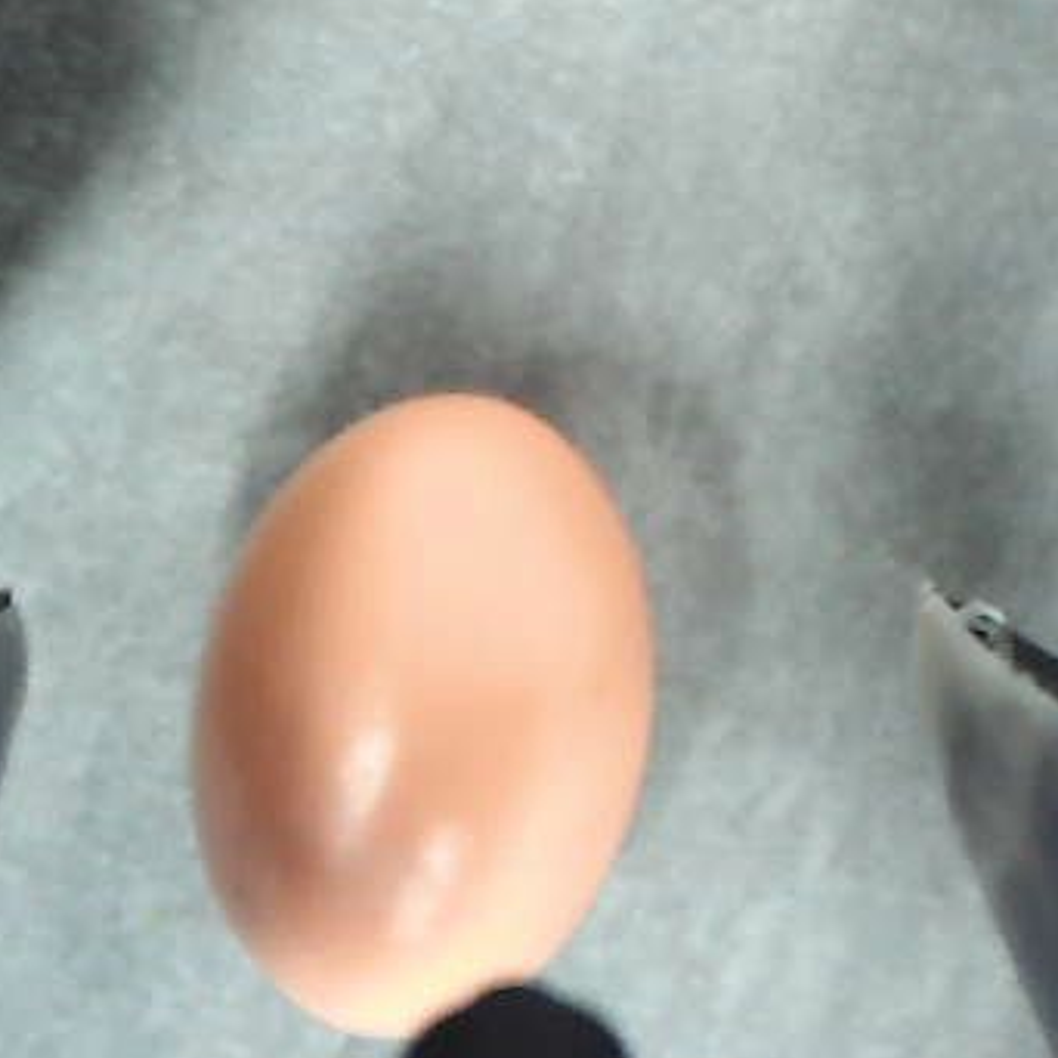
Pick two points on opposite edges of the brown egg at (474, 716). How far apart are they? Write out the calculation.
True size ≈ 4.2 cm
Opposite edges: (196, 716), (648, 716)
Apparent size = 648 - 196 = 452 px
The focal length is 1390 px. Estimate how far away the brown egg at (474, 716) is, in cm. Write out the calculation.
Depth = focal length * true size / apparent size = 1390 * 4.2 / 452 = 12.9 cm
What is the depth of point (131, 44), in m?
0.169
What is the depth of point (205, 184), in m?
0.166
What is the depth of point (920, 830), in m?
0.149
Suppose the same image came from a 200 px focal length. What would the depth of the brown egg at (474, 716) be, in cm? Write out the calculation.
Depth = focal length * true size / apparent size = 200 * 4.2 / 452 = 1.9 cm
